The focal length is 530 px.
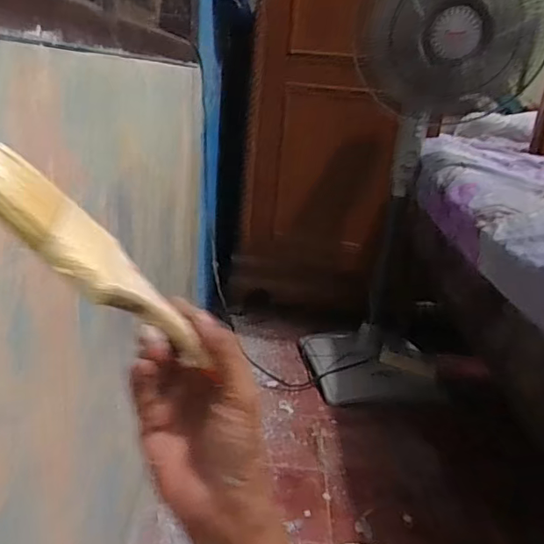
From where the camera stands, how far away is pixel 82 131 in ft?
1.866

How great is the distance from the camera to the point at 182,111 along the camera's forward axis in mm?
1110

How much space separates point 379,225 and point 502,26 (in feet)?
1.843

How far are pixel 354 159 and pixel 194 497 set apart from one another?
1.337 metres

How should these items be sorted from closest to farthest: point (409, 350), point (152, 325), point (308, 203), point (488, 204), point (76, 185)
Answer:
1. point (152, 325)
2. point (76, 185)
3. point (488, 204)
4. point (409, 350)
5. point (308, 203)

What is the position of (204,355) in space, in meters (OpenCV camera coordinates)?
(-0.039, 0.049, 0.310)

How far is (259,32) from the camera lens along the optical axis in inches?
58.68

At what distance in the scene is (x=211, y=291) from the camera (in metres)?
1.589

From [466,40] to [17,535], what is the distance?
44.25 inches

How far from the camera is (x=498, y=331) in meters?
0.938

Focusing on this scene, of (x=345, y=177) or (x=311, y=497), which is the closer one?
(x=311, y=497)

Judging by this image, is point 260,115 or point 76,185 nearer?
point 76,185

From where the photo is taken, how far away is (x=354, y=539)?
99.2 centimetres

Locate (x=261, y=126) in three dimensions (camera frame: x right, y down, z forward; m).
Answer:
(-0.032, -0.445, 1.610)

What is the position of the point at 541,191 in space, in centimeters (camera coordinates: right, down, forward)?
(52.4, -15.7, 105.3)

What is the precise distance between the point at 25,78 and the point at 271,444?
0.998 m

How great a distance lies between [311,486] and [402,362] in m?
0.413

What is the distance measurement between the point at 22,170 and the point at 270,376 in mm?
1199

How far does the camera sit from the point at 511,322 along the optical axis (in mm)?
874

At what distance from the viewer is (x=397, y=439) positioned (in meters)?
1.234

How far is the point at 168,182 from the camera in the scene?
1.053 m

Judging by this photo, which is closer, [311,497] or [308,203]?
[311,497]

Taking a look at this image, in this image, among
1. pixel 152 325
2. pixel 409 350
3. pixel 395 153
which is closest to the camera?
pixel 152 325
